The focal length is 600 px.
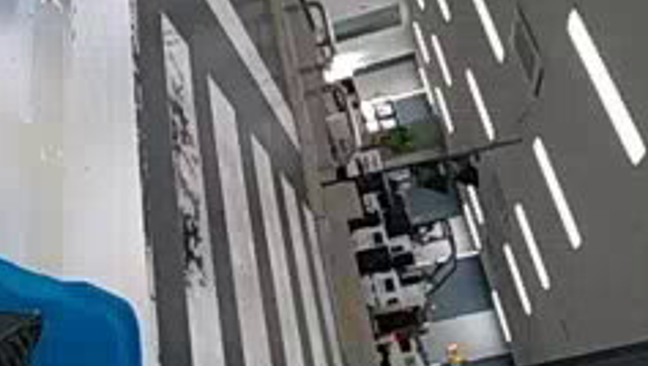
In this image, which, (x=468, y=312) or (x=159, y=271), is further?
(x=468, y=312)

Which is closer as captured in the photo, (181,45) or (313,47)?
(181,45)

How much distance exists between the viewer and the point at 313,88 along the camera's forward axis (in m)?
8.159

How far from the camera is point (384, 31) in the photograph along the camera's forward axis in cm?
860.0

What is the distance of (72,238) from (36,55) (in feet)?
0.571

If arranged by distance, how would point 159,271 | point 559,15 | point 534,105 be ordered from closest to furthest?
point 159,271, point 559,15, point 534,105

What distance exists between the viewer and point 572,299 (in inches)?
284.86

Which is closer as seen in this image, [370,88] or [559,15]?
[559,15]

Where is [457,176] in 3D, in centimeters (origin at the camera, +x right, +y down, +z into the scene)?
(157.9, -9.4, 734.6)

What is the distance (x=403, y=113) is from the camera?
28.160 feet

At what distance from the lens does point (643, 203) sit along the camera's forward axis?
4.586 metres

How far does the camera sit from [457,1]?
25.397 ft

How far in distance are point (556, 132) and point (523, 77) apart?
715 millimetres

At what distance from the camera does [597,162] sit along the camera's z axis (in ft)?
17.322

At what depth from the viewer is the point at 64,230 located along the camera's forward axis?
0.505m

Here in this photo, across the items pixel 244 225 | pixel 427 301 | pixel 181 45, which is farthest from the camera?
pixel 427 301

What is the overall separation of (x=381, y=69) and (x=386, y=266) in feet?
10.388

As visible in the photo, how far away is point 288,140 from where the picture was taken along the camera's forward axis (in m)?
6.670

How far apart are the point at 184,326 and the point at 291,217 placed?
3.032m

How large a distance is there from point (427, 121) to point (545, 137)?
2.236m

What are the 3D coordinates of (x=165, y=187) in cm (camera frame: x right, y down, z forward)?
(-75.6, 2.0, 276.7)

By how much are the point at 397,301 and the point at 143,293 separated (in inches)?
374.78

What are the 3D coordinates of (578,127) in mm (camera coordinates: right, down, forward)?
(2216, -504, 5464)
